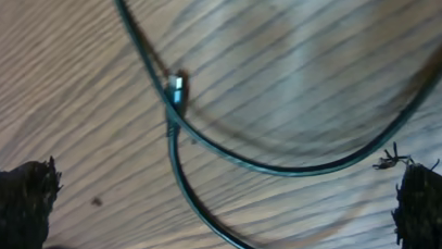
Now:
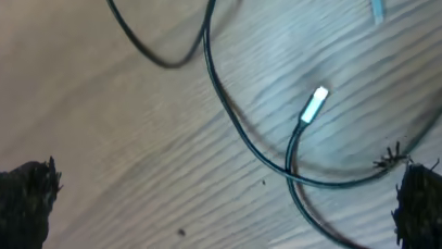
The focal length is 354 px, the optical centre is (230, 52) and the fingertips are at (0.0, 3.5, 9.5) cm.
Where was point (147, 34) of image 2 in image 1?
out of view
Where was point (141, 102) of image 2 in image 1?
[23, 34]
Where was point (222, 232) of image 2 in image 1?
[144, 203]
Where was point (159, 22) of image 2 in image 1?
out of view
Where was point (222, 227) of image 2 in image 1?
[144, 197]
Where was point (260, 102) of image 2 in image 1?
[180, 29]
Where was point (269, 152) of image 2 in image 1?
[194, 112]
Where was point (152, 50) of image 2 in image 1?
out of view
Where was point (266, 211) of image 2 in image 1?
[199, 179]
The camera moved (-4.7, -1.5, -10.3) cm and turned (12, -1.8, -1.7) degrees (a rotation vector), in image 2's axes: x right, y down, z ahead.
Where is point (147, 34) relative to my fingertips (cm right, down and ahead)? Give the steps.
Match in image 1: out of view, so can't triangulate
Depth ≈ 33.6 cm
Right of the camera = (x - centre x) * depth / focal length = (147 - 230) * 33.6 / 354 = -7.9 cm
Down from the camera = (y - centre y) * depth / focal length = (34 - 52) * 33.6 / 354 = -1.7 cm
From the fingertips = (right, down, depth) - fingertips = (-7.9, -1.7, 33.6) - (0.0, 3.5, 9.5) = (-7.9, -5.2, 24.1) cm
Is that point where the fingertips would close? no
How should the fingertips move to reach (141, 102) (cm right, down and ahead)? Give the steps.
Match in image 1: (23, 34)
Lens distortion: small
Without the rotation = (23, 34) rotated by (-12, 1.8, 1.7) degrees = (35, 102)
Parallax in x = 35 - 141 = -106 px
Pixels from centre = 35 - 230 = -195 px
Depth = (focal length * move right - pixels from centre * move ahead) / parallax = (354 * (-4.7) - (-195) * (-10.3)) / (-106) = (-1663.8 - 2008.5) / (-106) = -3672.3 / (-106) = 34.6 cm
Right of the camera = (x - centre x) * depth / focal length = (141 - 230) * 34.6 / 354 = -8.7 cm
Down from the camera = (y - centre y) * depth / focal length = (102 - 52) * 34.6 / 354 = 4.9 cm
From the fingertips = (right, down, depth) - fingertips = (-8.7, 4.9, 34.6) - (0.0, 3.5, 9.5) = (-8.7, 1.4, 25.1) cm
Is that point where the fingertips would close? no
